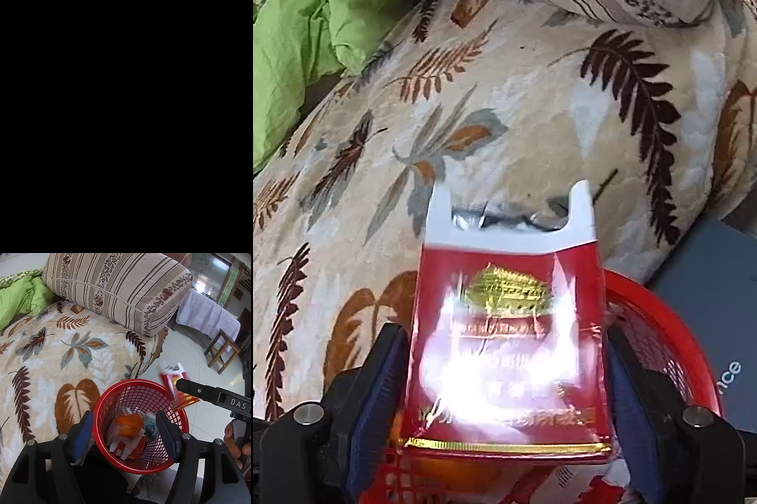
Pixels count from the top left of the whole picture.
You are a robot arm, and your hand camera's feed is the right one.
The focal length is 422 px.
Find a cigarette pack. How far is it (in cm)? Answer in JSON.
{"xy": [508, 338], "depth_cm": 11.3}
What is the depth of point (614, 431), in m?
0.096
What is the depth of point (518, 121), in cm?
34.3
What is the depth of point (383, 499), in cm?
21.0
